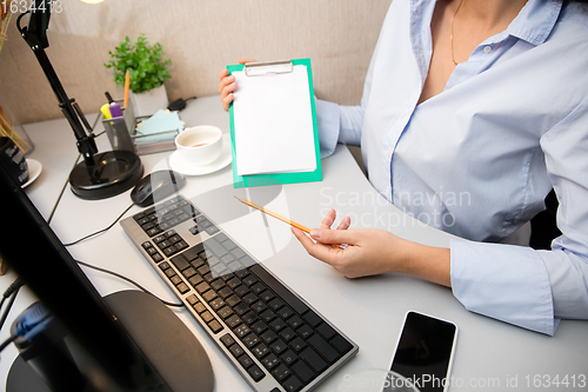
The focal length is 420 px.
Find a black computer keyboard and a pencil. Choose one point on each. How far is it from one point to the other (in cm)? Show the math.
Black computer keyboard: at (239, 300), depth ≈ 62.6 cm
Pencil: at (276, 216), depth ≈ 78.8 cm
Difference across the image ≈ 12.8 cm
Depth difference = 78.8 - 62.6 = 16.2 cm
Straight-line distance = √(difference across the image² + depth difference²) = √(12.8² + 16.2²) = 20.6 cm
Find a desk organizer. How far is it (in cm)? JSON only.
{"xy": [133, 138], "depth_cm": 103.8}
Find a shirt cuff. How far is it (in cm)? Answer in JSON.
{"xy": [503, 284], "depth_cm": 62.7}
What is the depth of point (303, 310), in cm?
60.5
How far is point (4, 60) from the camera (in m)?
1.116
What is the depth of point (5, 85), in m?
1.148
